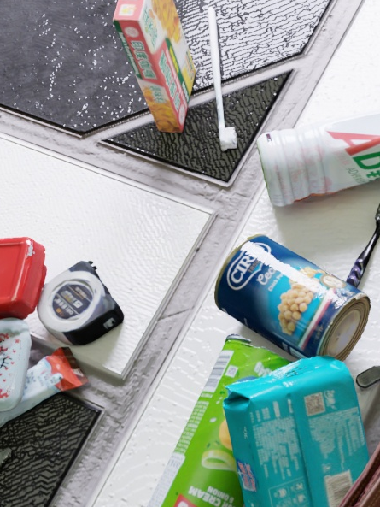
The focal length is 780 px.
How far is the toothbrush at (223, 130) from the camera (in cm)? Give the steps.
Edge pixels: (214, 7), (228, 150)
Real span across the view ≈ 14.6 cm
Span in the image = √((228 − 214)² + (150 − 7)²) = 144 px
Depth = focal length × real span ÷ span in the image = 780 × 14.6 ÷ 144 = 79.1 cm
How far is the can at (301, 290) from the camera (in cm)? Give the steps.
Edge pixels: (225, 261), (359, 339)
Real span across the view ≈ 12.8 cm
Span in the image = √((359 − 225)² + (339 − 261)²) = 155 px
Depth = focal length × real span ÷ span in the image = 780 × 12.8 ÷ 155 = 64.4 cm
